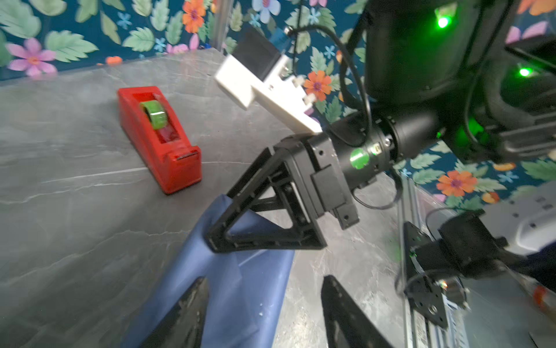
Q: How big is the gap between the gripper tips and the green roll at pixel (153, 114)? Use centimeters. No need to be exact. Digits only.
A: 27
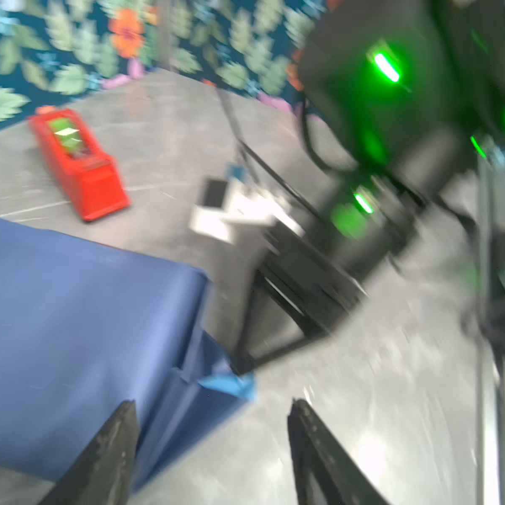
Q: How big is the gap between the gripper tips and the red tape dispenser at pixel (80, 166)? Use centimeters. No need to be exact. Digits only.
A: 29
